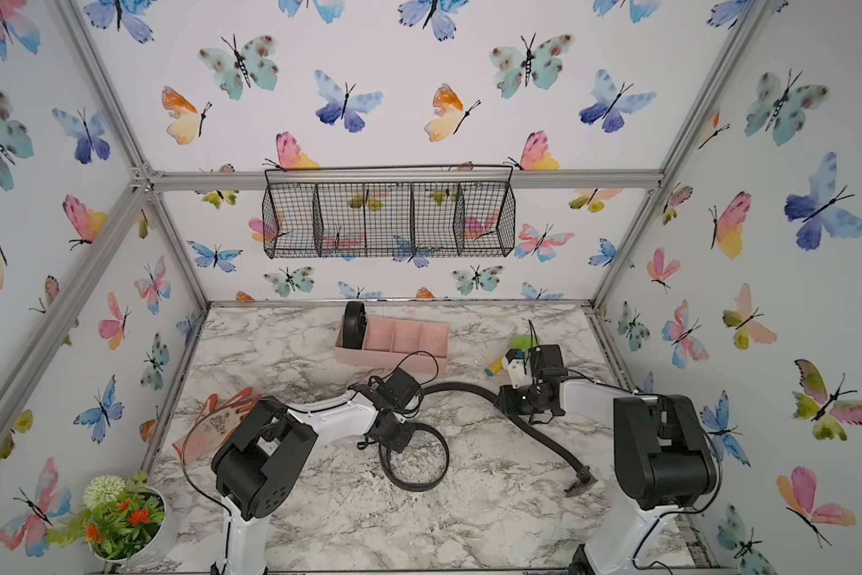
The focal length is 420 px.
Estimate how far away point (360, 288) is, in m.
1.264
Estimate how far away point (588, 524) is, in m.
0.842
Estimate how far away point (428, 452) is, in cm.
94.0
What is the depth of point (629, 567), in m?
0.619
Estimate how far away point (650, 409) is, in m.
0.554
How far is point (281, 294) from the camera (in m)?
1.259
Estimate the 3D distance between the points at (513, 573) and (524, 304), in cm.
73.8
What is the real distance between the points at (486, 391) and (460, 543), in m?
0.359
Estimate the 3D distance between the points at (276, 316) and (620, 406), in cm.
92.3
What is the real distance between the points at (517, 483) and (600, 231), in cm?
67.4
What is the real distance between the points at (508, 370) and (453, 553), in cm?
40.0
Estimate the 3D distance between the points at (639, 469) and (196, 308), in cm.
116.1
